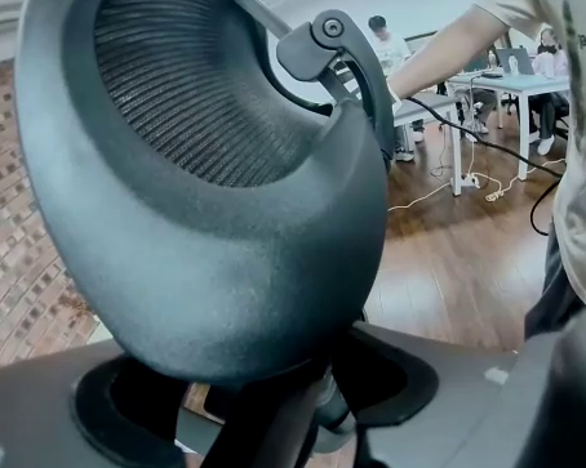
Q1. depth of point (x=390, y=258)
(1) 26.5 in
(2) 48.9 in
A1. (2) 48.9 in

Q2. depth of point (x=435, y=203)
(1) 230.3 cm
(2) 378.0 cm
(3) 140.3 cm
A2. (3) 140.3 cm

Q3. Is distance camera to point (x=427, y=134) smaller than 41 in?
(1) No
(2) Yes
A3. (1) No

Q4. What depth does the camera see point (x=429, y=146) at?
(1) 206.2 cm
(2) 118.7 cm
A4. (1) 206.2 cm

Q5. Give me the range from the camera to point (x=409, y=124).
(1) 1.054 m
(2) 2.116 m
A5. (2) 2.116 m

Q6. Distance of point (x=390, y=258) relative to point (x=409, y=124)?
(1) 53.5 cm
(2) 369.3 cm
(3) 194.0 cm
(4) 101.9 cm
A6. (3) 194.0 cm

